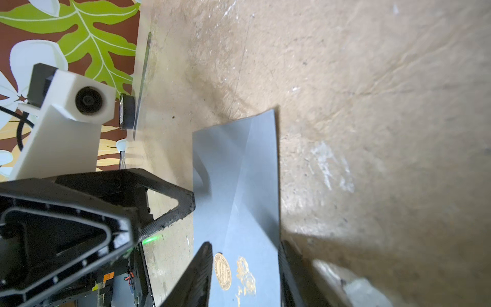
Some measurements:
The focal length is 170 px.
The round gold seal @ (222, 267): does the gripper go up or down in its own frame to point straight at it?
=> Move the gripper down.
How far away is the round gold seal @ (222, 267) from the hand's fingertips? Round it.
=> That's about 6 cm.
